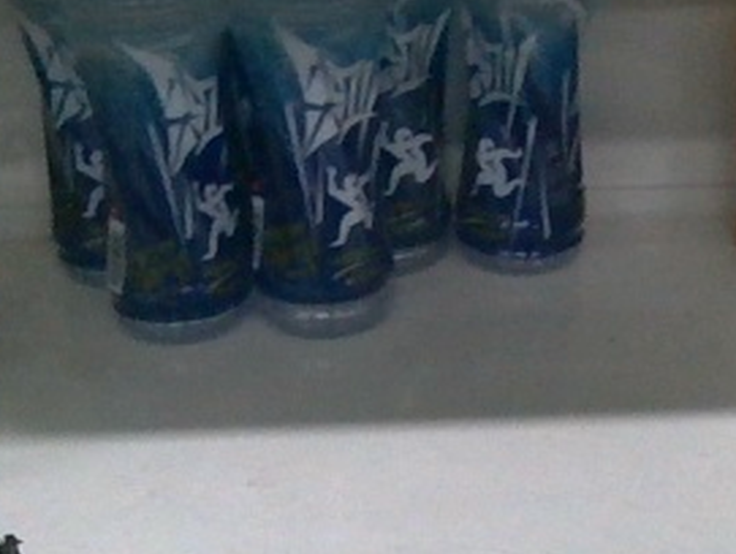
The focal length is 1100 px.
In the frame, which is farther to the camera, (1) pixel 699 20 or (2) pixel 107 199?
(1) pixel 699 20

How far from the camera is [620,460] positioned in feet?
1.420

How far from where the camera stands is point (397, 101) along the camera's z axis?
0.539 m

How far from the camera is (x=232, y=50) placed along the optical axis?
481 mm

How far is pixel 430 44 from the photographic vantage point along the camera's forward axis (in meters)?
0.535

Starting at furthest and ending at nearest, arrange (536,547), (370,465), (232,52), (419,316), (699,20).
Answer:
(699,20), (419,316), (232,52), (370,465), (536,547)

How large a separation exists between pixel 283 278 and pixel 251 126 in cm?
7.2

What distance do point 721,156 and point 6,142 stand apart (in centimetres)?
40.1

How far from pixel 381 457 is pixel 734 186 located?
1.017 feet

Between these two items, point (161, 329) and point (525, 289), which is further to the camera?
point (525, 289)

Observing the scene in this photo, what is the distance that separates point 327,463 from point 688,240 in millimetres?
277

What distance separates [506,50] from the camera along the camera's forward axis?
1.717 ft

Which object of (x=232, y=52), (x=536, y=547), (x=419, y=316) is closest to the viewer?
(x=536, y=547)

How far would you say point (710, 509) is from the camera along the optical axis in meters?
0.405

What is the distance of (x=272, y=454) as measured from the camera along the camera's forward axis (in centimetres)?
44.0

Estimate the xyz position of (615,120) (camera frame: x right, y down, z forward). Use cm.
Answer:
(14.0, -8.8, 62.4)

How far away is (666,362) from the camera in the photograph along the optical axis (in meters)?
0.500

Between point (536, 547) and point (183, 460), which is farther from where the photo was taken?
point (183, 460)

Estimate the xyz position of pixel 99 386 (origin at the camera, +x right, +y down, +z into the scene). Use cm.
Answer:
(-12.0, 4.9, 49.0)

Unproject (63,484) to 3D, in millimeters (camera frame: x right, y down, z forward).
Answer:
(-118, 81, 425)

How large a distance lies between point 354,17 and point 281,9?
31 millimetres

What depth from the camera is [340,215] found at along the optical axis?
49.7 centimetres

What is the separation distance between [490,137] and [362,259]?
0.096 metres
